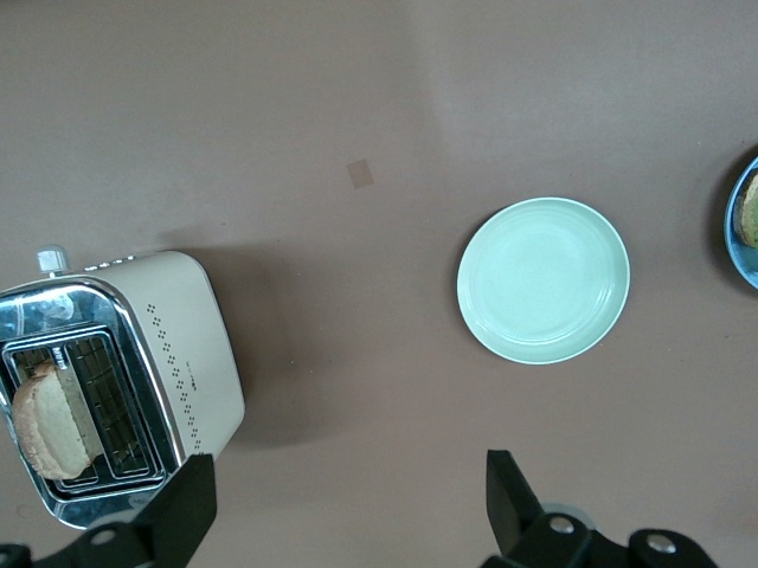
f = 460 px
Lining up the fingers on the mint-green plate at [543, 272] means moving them 20.1 centimeters right and 4.8 centimeters up.
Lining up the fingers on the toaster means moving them 20.9 centimeters left and 1.0 centimeters up.
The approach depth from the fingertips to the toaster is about 23.7 centimeters.
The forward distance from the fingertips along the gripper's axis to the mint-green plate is 38.9 centimeters.
